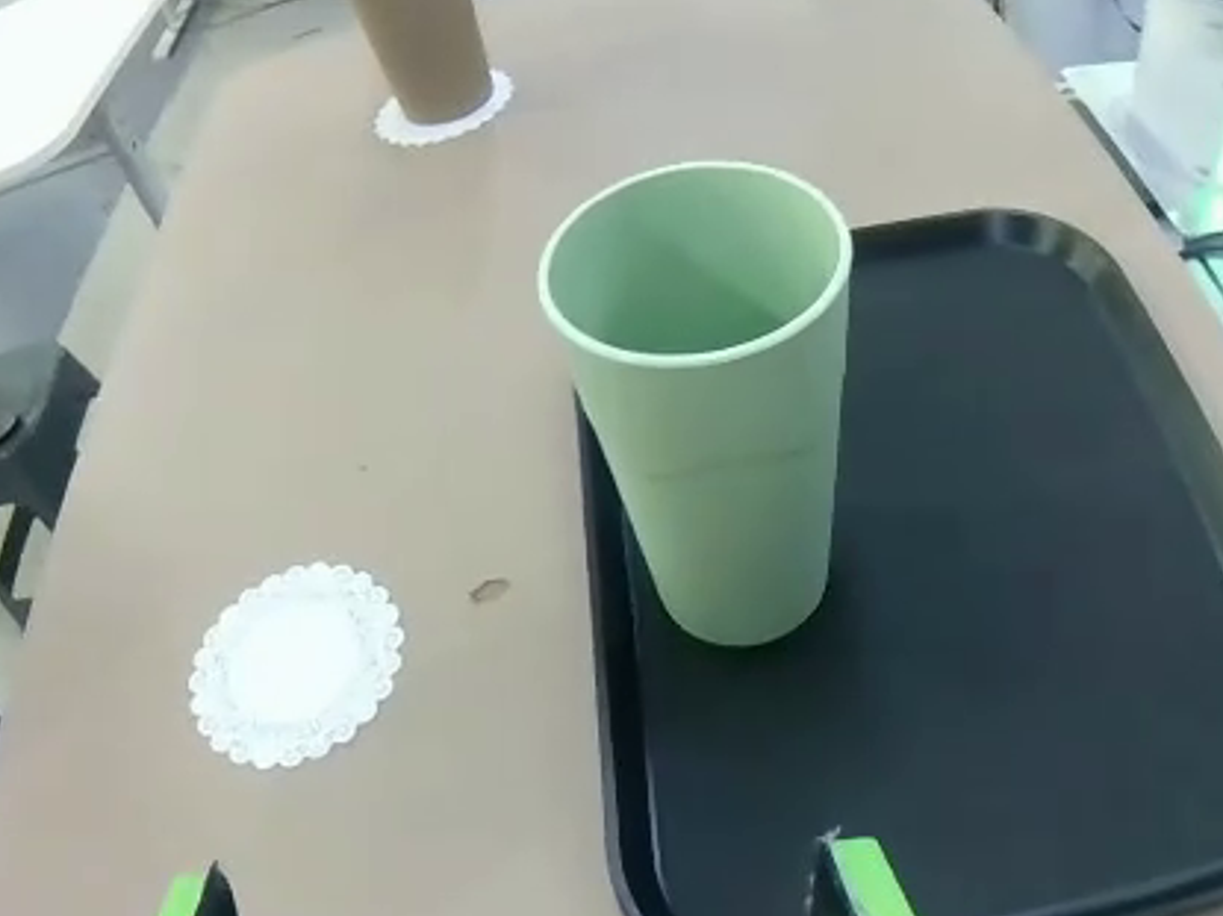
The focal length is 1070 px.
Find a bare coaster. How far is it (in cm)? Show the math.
Position in the image: (296, 667)
Opposite edges: (212, 748), (377, 584)
Span in pixels = √((377 − 212)² + (748 − 584)²) = 233 px
True span ≈ 9.8 cm
Depth = focal length × true span / span in pixels = 1070 × 9.8 / 233 = 45.0 cm
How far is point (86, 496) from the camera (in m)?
0.546
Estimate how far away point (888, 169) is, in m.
0.532
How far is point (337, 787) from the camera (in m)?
0.398
